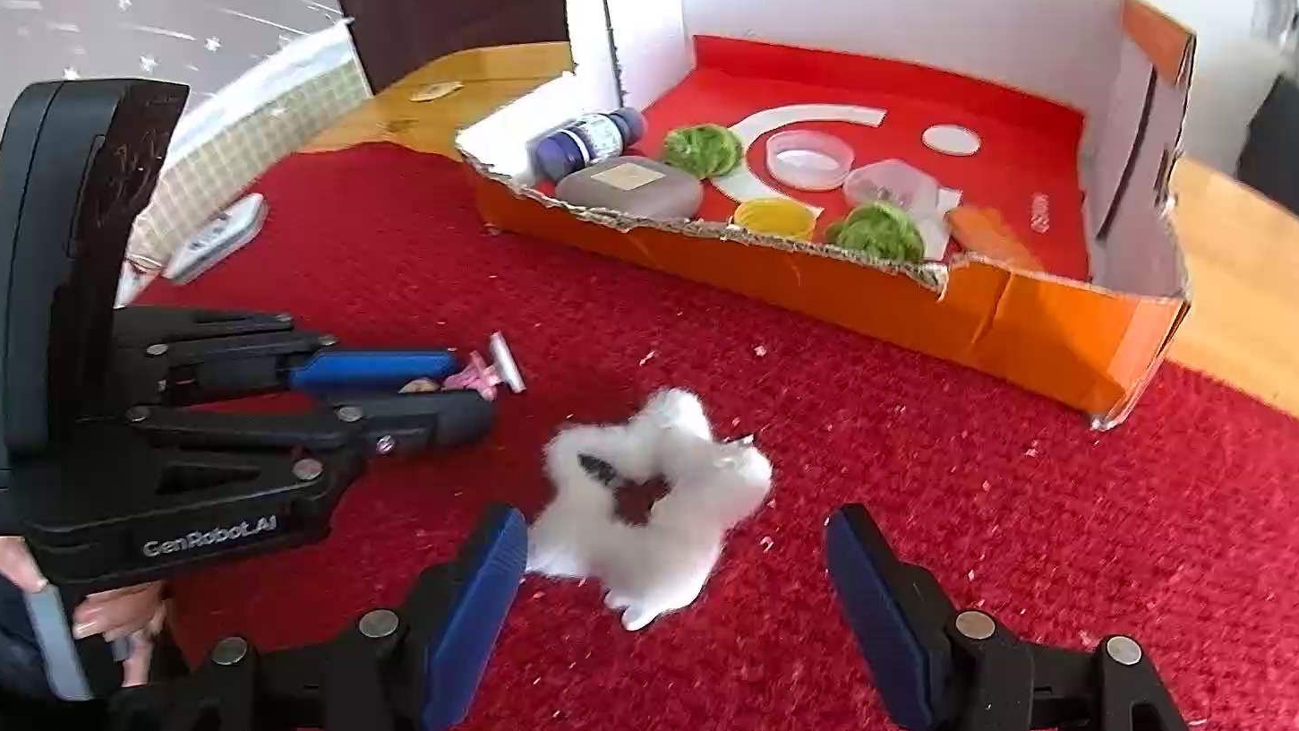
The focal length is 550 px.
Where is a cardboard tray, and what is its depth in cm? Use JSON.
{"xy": [1037, 30], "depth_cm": 21.1}
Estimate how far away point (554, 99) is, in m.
0.249
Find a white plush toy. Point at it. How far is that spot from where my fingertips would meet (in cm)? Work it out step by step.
Where the fingertips would meet: pixel (681, 533), depth ≈ 12.9 cm
White plush toy: pixel (654, 568), depth ≈ 12.9 cm
Forward = object depth - fingertip depth = 12.9 - 12.9 = 0.0 cm
Right of the fingertips ≈ -0.6 cm
Down from the fingertips ≈ 0.9 cm
Straight-line distance = sqrt(forward^2 + right^2 + down^2) = sqrt(0.0^2 + (-0.6)^2 + 0.9^2) = 1.1 cm
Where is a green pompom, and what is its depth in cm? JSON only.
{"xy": [878, 228], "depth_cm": 16.8}
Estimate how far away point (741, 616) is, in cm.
12.6
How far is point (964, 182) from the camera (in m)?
0.236
